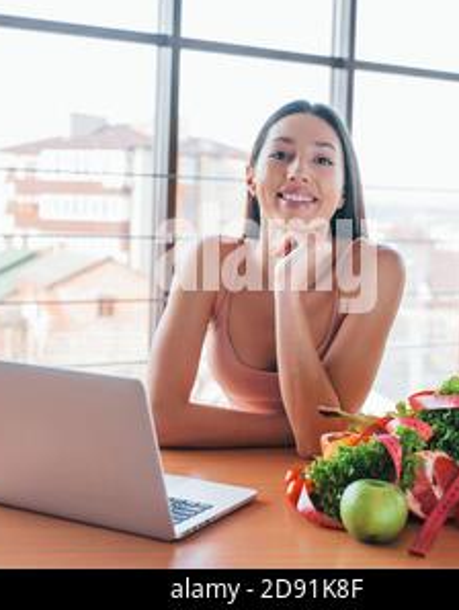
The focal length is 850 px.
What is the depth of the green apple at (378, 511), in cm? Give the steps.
Edge pixels: (339, 512), (409, 512)
True span ≈ 8.6 cm
Span in pixels = 409 - 339 = 70 px
Distance from the camera = focal length * true span / span in pixels = 850 * 8.6 / 70 = 104.4 cm
